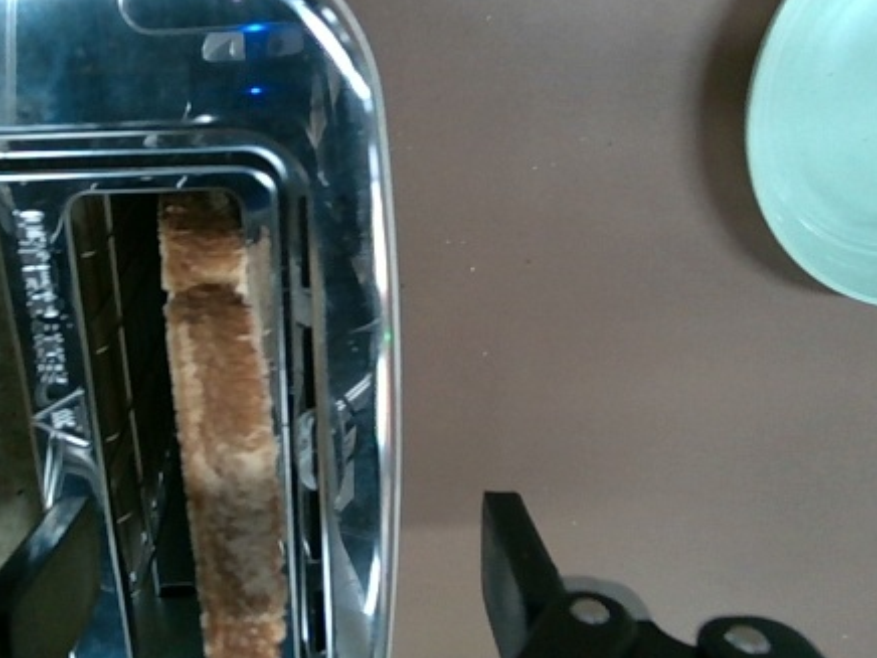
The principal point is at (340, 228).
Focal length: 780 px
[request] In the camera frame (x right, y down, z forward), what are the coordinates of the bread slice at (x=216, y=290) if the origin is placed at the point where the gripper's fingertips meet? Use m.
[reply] (-0.016, -0.049, -0.001)
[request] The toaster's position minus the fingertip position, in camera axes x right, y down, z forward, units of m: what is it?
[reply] (-0.044, -0.094, -0.015)
